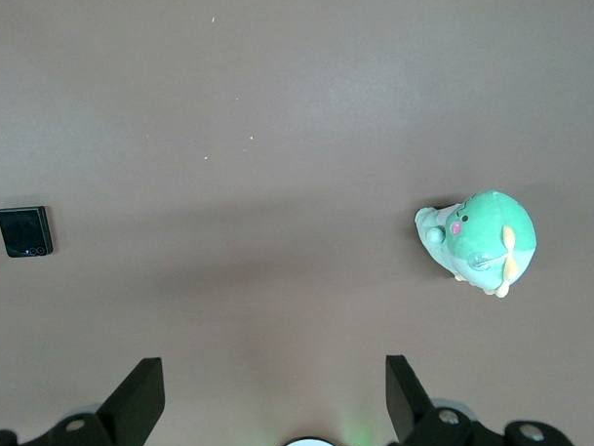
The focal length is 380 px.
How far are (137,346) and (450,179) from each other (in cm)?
61.6

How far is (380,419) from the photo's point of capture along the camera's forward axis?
69.4 centimetres

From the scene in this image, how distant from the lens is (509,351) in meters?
0.657

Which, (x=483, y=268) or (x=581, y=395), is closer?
(x=483, y=268)

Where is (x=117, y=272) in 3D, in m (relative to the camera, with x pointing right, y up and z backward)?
(-0.311, -0.086, -0.653)

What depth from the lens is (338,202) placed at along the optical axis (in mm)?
613

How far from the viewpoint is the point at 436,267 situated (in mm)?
630

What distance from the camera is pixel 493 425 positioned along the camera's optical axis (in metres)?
0.689

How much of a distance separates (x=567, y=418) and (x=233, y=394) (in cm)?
61.4

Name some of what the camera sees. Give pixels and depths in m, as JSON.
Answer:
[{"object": "phone", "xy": [25, 231], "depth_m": 0.626}]

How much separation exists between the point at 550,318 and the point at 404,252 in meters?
0.285

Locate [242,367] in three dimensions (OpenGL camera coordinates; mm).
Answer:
(-99, -262, -682)

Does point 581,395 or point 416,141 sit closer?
point 416,141

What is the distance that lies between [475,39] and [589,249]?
0.388 meters

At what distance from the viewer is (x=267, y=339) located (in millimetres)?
668

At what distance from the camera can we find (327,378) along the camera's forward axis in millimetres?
680

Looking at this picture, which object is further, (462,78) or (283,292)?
(283,292)

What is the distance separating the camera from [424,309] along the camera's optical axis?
0.646 m
